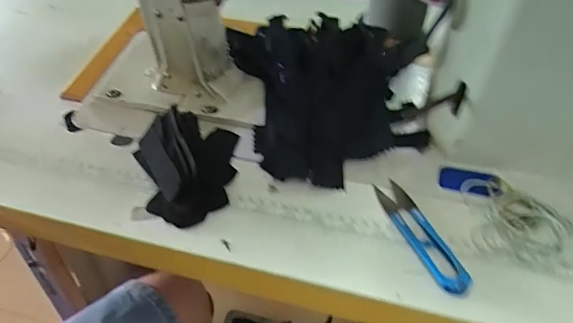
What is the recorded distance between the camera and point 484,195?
395 mm

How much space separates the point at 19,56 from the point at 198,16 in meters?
0.520

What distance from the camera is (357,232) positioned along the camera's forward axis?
365 mm

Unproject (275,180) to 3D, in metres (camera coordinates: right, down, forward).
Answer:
(-0.011, 0.017, 0.406)

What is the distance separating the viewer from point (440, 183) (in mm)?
400

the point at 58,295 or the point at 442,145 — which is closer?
the point at 442,145

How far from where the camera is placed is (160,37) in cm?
41.5

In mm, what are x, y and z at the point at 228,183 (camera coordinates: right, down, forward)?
(-51, 19, 390)

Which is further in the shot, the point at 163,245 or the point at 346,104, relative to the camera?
the point at 346,104

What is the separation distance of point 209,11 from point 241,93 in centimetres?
10.6

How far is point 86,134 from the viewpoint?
1.466 ft

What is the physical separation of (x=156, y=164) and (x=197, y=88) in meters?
0.102

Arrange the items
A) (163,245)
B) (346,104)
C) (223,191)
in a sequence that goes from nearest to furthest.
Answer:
(163,245)
(223,191)
(346,104)

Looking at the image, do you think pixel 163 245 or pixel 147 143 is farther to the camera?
pixel 147 143

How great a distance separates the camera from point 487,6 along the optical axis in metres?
0.318

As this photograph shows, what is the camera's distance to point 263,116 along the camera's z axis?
451 millimetres

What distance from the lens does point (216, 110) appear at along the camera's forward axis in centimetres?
45.1

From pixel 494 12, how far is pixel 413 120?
144 millimetres

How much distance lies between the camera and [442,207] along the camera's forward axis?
390 mm

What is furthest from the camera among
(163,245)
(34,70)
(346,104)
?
(34,70)

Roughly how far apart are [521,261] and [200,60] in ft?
1.087

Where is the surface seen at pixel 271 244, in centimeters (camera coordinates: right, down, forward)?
(-1.2, 6.6, 35.5)

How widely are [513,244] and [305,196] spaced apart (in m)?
0.171
